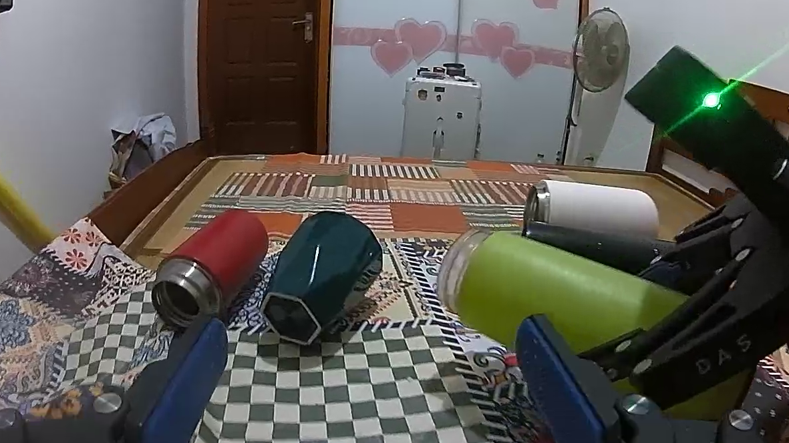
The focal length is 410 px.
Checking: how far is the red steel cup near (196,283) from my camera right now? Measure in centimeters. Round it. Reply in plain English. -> Roughly 26 cm from the viewpoint.
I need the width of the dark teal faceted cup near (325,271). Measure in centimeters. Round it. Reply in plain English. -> roughly 6 cm
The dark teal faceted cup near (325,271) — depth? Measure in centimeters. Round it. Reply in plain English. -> 26 cm.
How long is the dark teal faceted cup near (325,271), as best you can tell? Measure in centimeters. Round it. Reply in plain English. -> About 10 cm.
